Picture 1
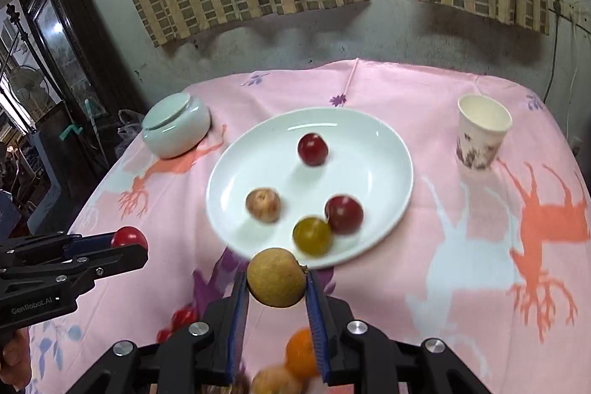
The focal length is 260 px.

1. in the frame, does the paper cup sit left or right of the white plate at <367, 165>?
Right.
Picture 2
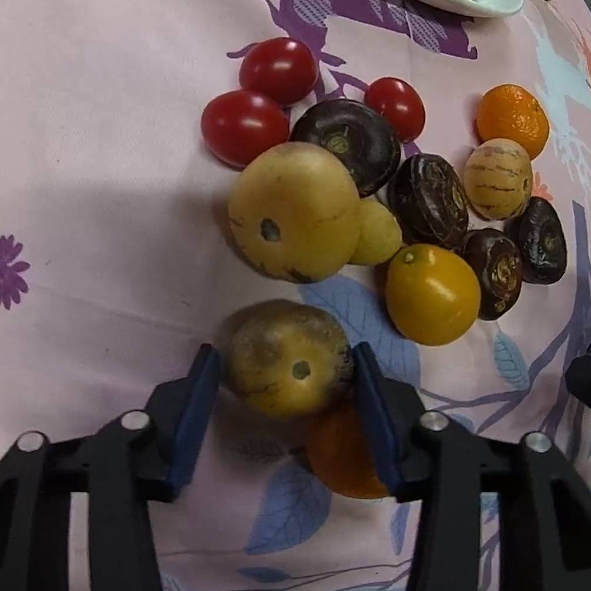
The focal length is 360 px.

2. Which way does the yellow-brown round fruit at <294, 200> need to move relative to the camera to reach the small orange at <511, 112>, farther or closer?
Farther.
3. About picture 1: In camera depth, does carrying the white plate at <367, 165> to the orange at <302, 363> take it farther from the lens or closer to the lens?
Closer.
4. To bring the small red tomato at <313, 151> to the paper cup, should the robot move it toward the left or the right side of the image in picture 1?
Right.
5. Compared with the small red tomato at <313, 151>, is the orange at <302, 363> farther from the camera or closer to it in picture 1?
Closer.
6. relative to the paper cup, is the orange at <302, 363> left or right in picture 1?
Left.
